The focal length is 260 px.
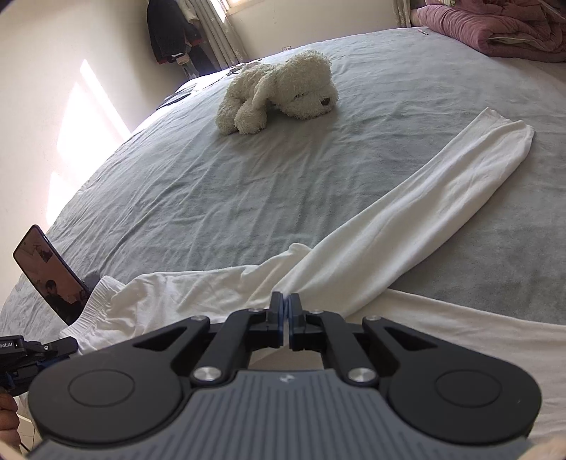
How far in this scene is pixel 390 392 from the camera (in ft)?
0.158

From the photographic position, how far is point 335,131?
379 mm

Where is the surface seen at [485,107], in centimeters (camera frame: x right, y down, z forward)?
(33.1, -21.2, 30.1)

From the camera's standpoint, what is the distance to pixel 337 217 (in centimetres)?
26.0

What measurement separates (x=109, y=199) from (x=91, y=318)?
44.8 cm

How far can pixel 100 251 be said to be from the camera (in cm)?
40.8

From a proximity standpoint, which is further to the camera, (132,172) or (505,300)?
(132,172)

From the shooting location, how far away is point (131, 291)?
0.263 m

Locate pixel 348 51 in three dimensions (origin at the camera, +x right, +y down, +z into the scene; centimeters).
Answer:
(22.3, -63.4, 73.1)

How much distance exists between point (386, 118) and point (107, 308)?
0.462 m

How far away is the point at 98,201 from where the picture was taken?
1.995ft

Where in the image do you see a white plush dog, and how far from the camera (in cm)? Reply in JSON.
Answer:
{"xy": [279, 92], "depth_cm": 41.8}

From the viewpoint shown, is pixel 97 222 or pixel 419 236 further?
pixel 97 222

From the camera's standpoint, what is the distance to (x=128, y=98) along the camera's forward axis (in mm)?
1609

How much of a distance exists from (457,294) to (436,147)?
20.2cm

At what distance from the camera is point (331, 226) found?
0.255m

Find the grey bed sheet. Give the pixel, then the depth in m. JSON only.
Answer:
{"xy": [176, 197], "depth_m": 0.408}

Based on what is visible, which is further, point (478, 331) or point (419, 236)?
point (419, 236)

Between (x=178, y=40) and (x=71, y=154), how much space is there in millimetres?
1295
